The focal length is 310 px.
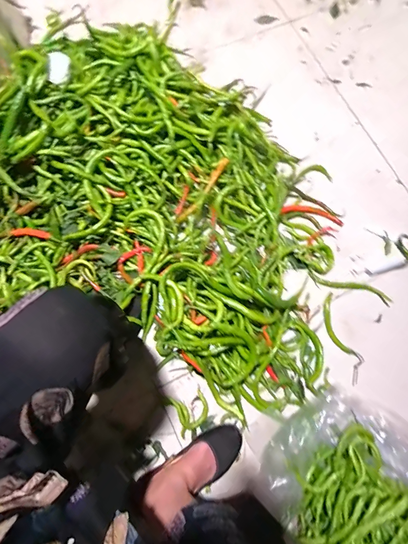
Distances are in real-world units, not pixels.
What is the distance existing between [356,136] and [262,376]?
0.699 meters

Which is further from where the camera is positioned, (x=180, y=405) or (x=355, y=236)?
(x=355, y=236)

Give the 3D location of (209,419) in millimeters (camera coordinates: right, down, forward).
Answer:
(12, 322, 682)

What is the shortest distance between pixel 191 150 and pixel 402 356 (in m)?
0.716

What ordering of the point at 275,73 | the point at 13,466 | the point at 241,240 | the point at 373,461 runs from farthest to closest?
the point at 275,73
the point at 241,240
the point at 373,461
the point at 13,466

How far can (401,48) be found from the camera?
3.118 feet

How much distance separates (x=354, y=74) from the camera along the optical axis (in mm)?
924

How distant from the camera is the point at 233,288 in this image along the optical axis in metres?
0.665

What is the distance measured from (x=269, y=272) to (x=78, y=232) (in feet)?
1.446

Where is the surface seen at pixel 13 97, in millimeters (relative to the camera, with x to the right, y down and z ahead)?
(-382, -350, 626)

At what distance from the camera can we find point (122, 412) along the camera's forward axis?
0.663m

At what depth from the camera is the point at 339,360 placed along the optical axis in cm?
72.3

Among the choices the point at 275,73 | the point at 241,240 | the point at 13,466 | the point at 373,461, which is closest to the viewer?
the point at 13,466

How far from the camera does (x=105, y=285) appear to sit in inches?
28.65

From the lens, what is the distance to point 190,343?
62.0 cm

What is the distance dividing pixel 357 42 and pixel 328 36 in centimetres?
9.1

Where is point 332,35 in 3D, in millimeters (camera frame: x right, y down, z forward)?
(395, -726, 959)

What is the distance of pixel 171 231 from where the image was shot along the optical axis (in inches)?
29.43

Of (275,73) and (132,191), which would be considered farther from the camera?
(275,73)

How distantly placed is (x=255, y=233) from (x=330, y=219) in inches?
8.19

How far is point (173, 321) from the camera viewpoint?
2.173 ft

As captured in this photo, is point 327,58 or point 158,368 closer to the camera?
point 158,368

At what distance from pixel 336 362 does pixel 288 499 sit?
298 mm
